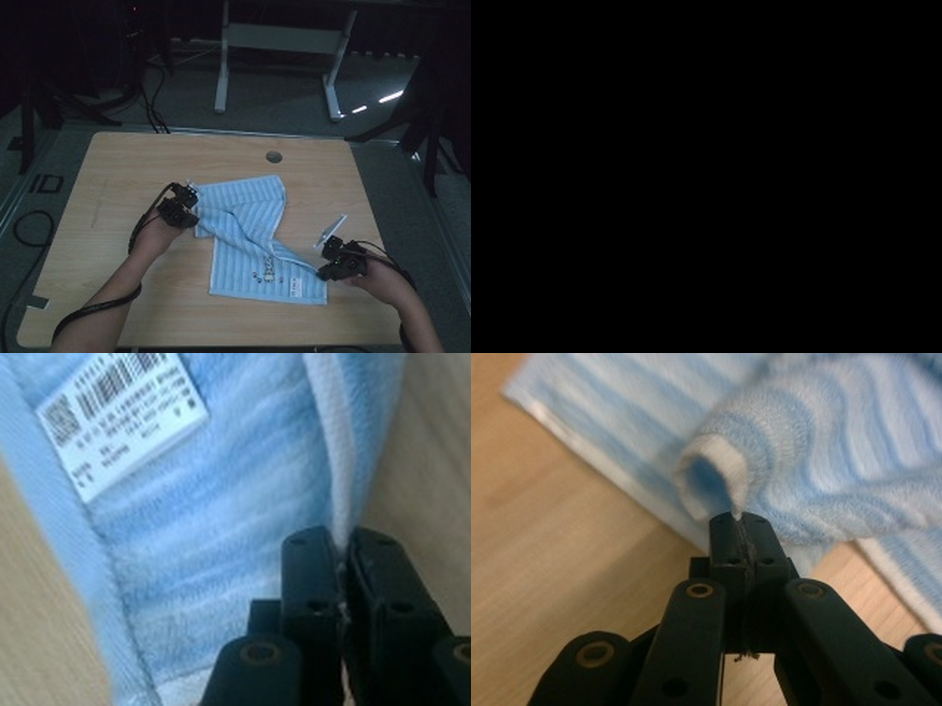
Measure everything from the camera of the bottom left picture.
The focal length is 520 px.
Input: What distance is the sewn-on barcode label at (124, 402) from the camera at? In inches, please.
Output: About 5.3 inches from the camera.
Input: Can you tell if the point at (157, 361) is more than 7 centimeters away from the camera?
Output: yes
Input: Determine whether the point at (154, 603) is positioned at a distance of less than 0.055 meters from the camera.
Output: no
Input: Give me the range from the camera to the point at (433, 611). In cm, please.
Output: Somewhere near 7.4 centimeters.
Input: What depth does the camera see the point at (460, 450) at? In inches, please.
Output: About 4.8 inches.
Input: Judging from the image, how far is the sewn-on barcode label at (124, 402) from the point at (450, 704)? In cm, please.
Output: My estimate is 10.5 centimeters.
